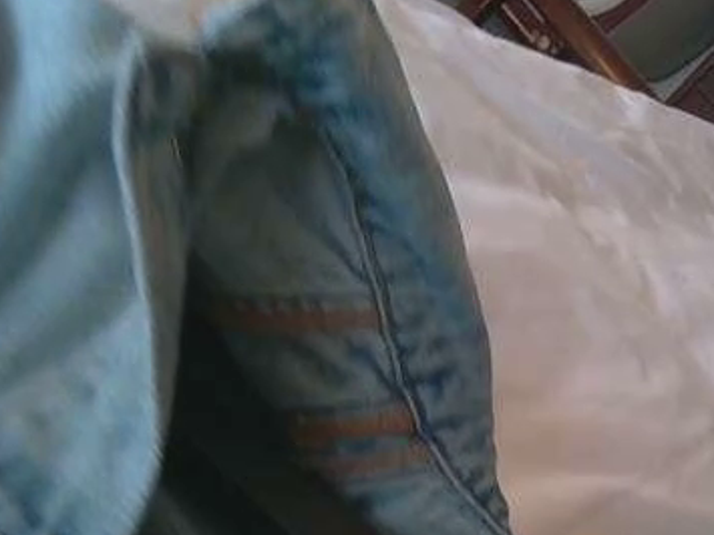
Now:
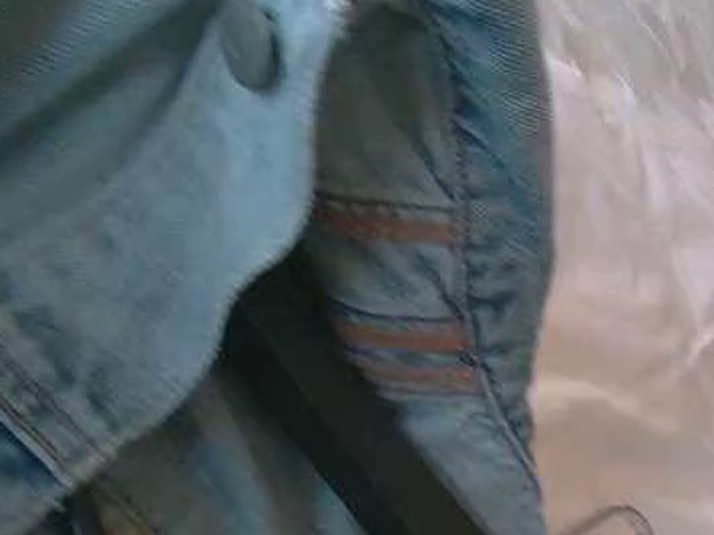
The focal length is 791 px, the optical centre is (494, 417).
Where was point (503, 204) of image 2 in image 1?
[419, 283]
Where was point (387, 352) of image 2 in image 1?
[338, 446]
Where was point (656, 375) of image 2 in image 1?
[686, 458]
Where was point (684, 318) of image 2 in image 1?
out of view
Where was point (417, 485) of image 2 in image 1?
out of view
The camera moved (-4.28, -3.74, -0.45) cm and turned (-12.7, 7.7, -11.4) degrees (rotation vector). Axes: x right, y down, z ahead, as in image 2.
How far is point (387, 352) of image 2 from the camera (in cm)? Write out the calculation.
Match in image 1: (338, 446)
Lens distortion: small
Corrected for the turn = (338, 446) rotated by (12.7, -7.7, 11.4) degrees = (235, 223)
Shift in x = 235 - 387 = -152 px
Pixels from centre = 235 - 494 = -259 px
Depth = (focal length × move right - pixels from centre × move ahead) / shift = (791 × (-4.28) - (-259) × (-0.45)) / (-152) = (-3385.48 - 116.55) / (-152) = -3502.03 / (-152) = 23.0 cm
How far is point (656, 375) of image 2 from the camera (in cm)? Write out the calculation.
Match in image 1: (686, 458)
Lens distortion: small
Corrected for the turn = (686, 458) rotated by (12.7, -7.7, 11.4) degrees = (583, 310)
Shift in x = 583 - 656 = -73 px
Pixels from centre = 583 - 494 = 89 px
Depth = (focal length × move right - pixels from centre × move ahead) / shift = (791 × (-4.28) - 89 × (-0.45)) / (-73) = (-3385.48 - (-40.05)) / (-73) = -3345.43 / (-73) = 45.8 cm
